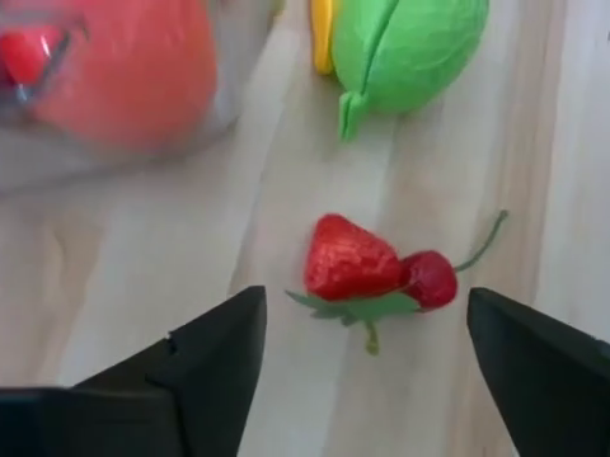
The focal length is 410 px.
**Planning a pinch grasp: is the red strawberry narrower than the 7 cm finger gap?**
Yes

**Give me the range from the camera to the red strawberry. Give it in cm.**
Approximately 13.3 cm

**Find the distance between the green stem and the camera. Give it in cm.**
Approximately 17.1 cm

